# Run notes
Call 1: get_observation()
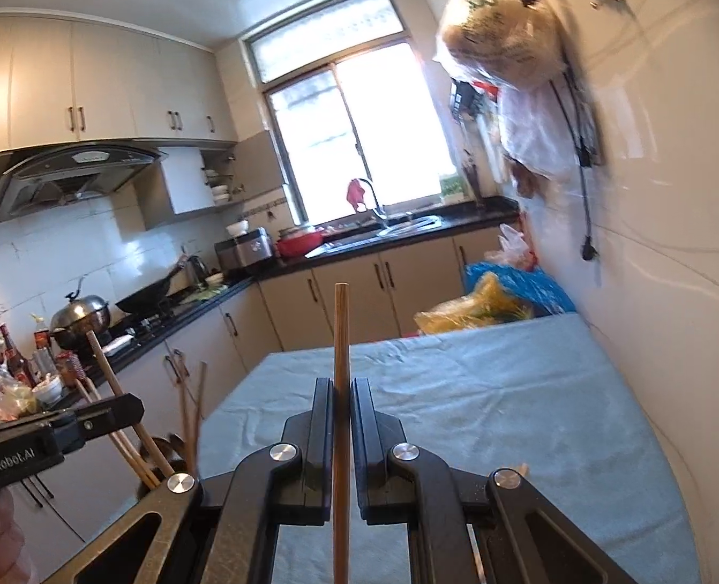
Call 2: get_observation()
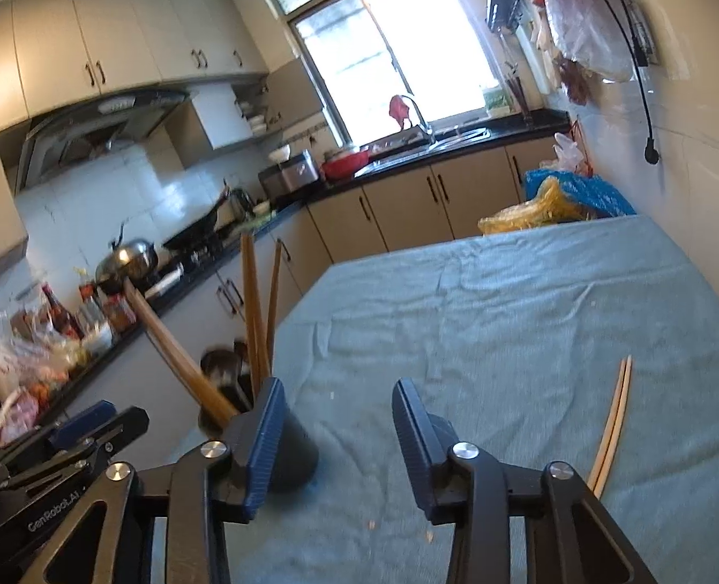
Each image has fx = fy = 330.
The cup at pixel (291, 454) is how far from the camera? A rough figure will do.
approx. 10 inches
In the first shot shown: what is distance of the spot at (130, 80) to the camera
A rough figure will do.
approx. 46 inches
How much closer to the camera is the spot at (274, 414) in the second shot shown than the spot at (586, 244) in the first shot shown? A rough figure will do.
20 inches
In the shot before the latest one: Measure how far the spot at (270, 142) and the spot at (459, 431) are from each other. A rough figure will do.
approx. 89 inches
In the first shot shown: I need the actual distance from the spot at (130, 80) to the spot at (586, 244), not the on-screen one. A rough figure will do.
approx. 82 inches
